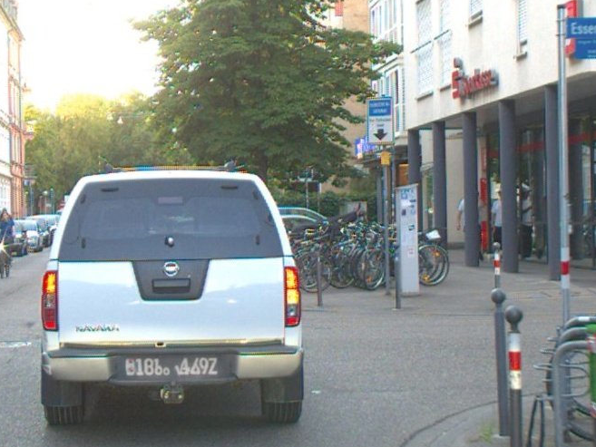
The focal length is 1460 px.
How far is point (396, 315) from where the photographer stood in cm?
2102

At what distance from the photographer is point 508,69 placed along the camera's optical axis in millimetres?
27871

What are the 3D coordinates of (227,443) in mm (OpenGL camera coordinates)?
(-470, -1394, -9714)

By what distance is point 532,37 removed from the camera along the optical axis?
86.2 ft

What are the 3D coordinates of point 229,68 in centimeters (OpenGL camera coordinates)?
(-209, 447, -4420)

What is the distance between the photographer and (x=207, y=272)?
9.40 meters

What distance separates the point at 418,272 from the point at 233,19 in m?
22.4

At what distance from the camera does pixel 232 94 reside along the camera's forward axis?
4319cm

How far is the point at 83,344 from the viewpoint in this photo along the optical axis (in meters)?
9.40

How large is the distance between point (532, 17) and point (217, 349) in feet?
58.7

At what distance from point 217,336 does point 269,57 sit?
37.0 metres

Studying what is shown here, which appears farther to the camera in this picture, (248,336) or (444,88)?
(444,88)

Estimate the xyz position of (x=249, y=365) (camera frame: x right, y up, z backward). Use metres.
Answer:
(-0.31, -0.86, -9.32)

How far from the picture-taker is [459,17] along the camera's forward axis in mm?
31938

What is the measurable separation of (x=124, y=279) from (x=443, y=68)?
25147 millimetres

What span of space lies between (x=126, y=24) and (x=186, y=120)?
348cm

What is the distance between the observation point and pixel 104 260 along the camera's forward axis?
9.42m

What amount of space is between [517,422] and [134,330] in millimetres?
2722

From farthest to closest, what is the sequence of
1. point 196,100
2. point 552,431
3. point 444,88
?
point 196,100 → point 444,88 → point 552,431

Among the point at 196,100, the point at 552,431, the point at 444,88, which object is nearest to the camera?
the point at 552,431

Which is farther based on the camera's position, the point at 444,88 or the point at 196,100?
the point at 196,100

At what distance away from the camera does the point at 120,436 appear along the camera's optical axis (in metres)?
9.96
